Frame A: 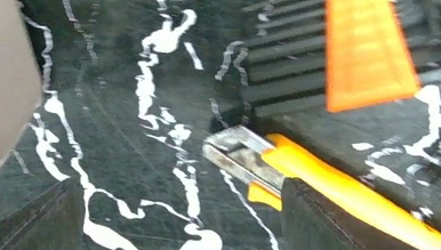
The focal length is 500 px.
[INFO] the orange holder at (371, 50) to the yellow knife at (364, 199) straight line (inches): 2.5
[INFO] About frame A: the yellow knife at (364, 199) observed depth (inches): 7.8
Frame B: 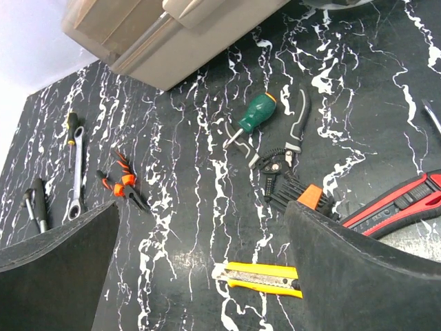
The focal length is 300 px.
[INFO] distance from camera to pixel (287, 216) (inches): 5.9
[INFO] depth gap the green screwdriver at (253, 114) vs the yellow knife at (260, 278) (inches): 3.1
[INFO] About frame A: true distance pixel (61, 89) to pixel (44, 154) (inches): 1.4
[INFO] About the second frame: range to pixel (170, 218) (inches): 18.1
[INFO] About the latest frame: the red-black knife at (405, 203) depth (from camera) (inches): 11.8
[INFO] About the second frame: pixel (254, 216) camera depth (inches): 15.5
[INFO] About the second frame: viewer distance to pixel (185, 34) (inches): 17.5
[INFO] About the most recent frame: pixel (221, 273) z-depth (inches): 14.7
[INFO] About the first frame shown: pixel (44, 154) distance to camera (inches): 8.4
